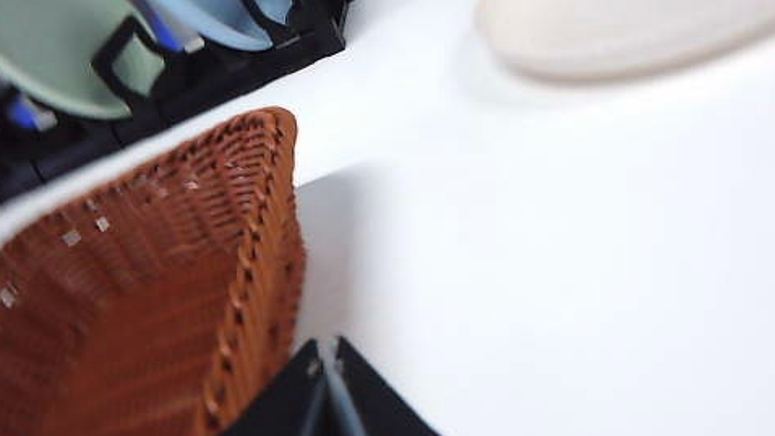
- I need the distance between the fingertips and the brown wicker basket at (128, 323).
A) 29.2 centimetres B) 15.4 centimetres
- A)
